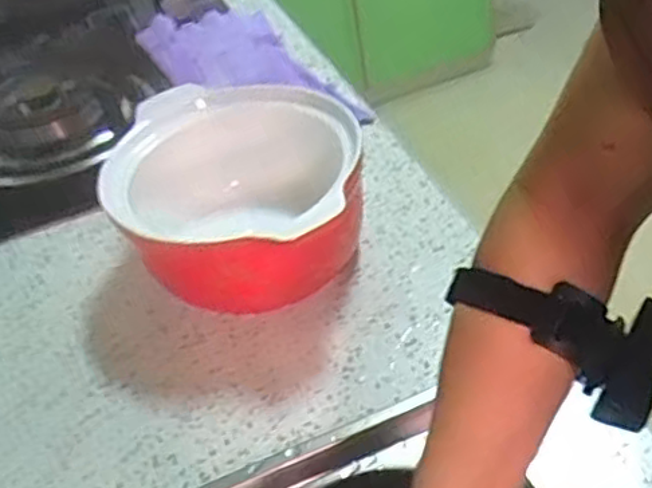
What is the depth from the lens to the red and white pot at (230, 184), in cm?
66.4
